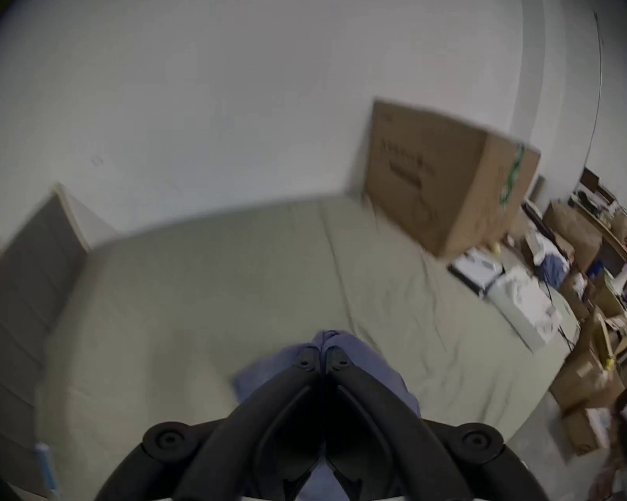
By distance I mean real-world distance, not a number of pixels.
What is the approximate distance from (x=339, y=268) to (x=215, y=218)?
60.4 centimetres

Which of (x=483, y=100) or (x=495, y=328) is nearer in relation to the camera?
(x=495, y=328)

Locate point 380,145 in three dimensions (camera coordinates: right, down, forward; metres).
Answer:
(0.306, -0.487, 0.927)

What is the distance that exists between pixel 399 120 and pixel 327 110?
1.008 ft

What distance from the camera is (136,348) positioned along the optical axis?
1.414 ft

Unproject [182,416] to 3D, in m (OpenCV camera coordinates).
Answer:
(-0.280, 0.343, 0.326)

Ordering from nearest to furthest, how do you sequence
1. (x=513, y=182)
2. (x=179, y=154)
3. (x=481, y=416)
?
(x=481, y=416), (x=513, y=182), (x=179, y=154)

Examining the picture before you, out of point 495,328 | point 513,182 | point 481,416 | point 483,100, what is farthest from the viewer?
point 483,100

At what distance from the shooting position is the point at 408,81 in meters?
0.838

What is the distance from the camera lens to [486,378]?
0.379 meters

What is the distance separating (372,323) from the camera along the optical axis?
0.527 m

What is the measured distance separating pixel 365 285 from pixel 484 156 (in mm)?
526

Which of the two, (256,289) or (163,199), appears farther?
(163,199)

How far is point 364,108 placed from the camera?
88.4 centimetres

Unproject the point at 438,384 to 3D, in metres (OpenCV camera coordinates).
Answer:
(0.281, 0.305, 0.389)

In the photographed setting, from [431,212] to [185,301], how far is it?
862 mm

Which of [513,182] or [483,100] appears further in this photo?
[483,100]

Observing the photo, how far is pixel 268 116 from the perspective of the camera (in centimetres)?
78.7

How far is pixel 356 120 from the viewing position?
2.993 ft

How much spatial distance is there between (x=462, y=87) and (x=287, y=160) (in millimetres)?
1197

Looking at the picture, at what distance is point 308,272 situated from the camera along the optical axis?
2.198ft

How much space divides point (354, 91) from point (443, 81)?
0.605 meters

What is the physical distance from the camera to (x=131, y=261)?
27.54 inches
